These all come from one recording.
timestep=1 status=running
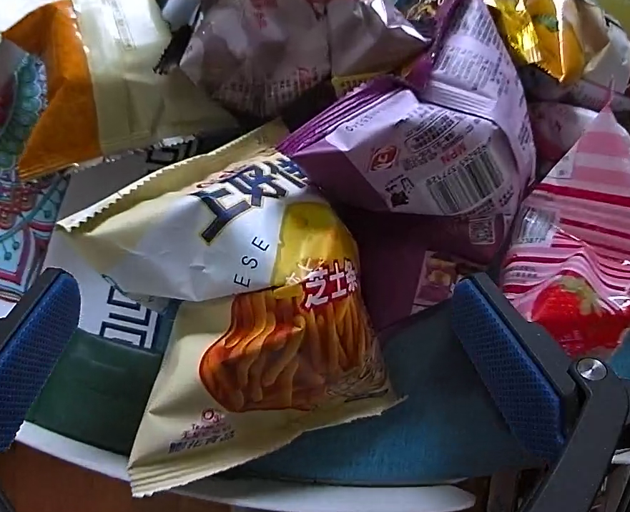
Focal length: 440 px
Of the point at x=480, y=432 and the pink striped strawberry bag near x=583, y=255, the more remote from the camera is the point at x=480, y=432.
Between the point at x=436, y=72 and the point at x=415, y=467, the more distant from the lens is the point at x=415, y=467.
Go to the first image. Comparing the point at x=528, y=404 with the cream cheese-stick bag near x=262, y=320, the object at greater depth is the cream cheese-stick bag near x=262, y=320.
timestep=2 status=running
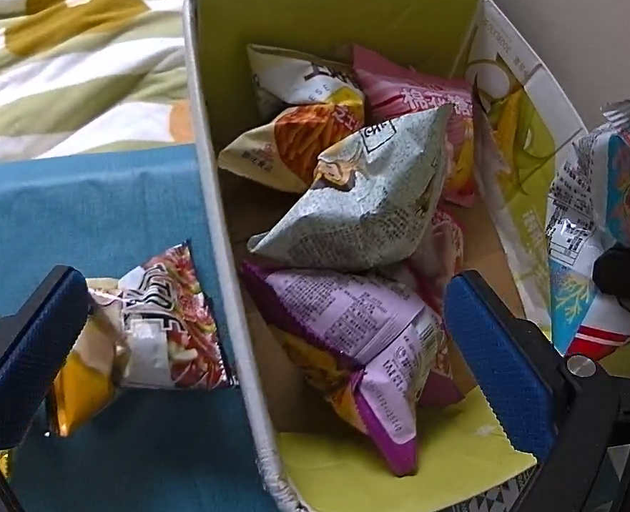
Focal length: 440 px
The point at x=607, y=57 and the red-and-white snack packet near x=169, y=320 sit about eighty-two centimetres from each other.
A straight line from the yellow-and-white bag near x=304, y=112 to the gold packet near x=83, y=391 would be twenty-one centimetres long.
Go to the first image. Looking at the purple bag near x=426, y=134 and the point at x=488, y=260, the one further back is the point at x=488, y=260.
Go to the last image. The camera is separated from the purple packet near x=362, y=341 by twenty-one centimetres.
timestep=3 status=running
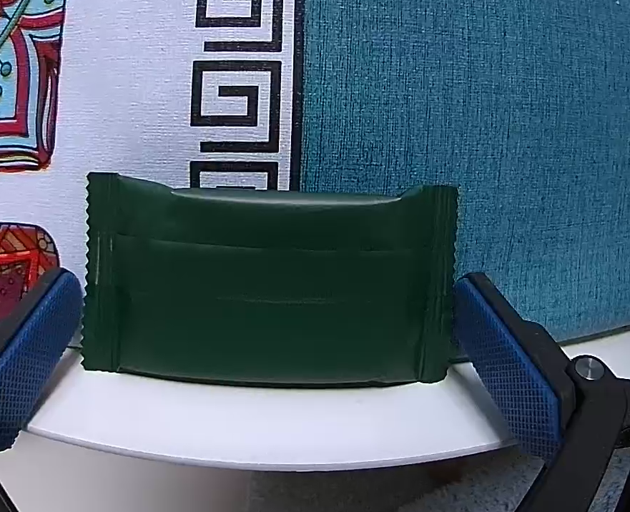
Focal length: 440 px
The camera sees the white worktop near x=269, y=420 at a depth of ten centimetres.
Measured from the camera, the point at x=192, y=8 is nine centimetres away.
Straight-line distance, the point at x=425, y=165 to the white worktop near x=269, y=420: seven centimetres.
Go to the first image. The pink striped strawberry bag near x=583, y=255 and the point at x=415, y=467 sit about eleven centimetres from each other.
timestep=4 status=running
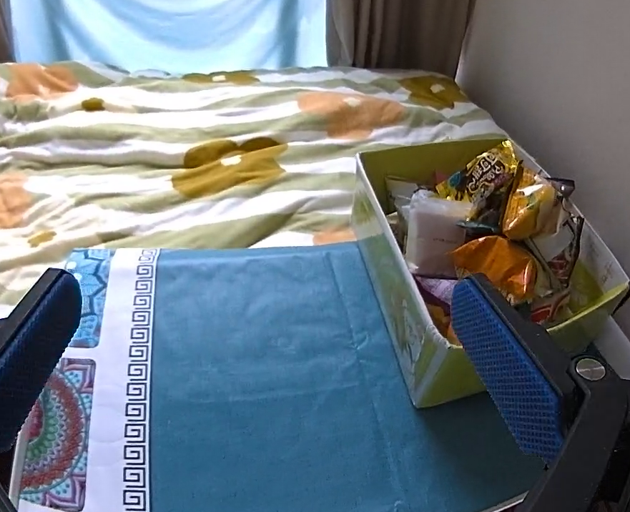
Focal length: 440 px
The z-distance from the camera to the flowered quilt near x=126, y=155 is ninety-five centimetres.
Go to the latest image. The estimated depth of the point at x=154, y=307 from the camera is fifty centimetres.
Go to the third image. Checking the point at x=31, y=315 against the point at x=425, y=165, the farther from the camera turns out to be the point at x=425, y=165.
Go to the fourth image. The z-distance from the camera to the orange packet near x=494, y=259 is forty-one centimetres.
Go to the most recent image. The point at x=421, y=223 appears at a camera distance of forty-seven centimetres.
